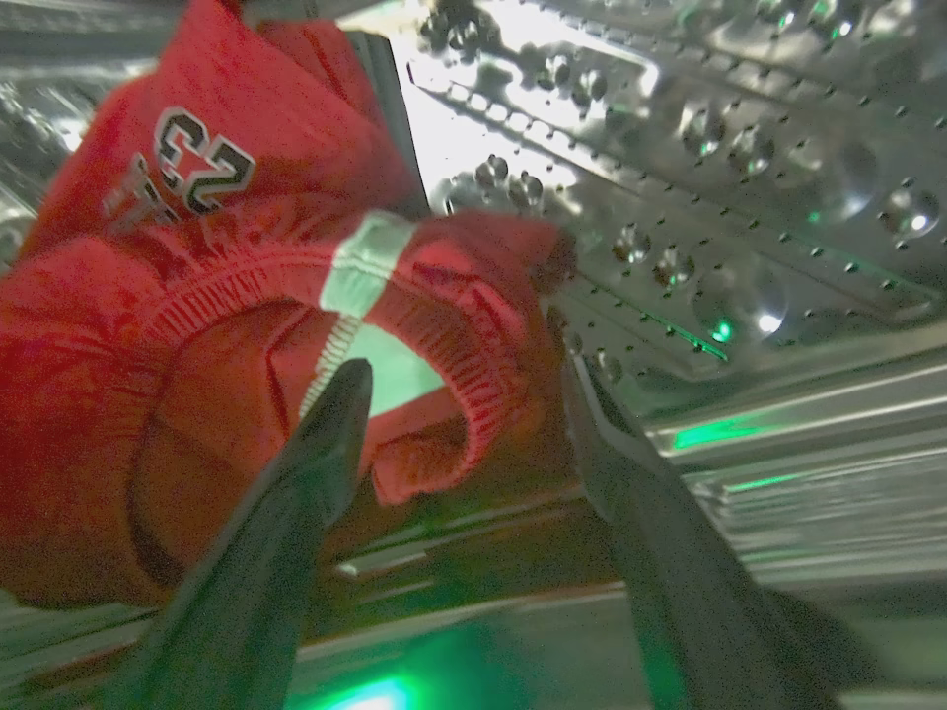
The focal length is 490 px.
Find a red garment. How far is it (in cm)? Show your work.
Location: (107, 388)
Opposite edges: (15, 594), (406, 171)
Span in pixels = sqrt((406 - 15)^2 + (594 - 171)^2) = 576 px
Physical span ≈ 20.9 cm
Depth = focal length * physical span / span in pixels = 490 * 20.9 / 576 = 17.8 cm
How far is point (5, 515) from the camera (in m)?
0.158
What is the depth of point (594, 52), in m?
0.202
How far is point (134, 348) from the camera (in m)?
0.178
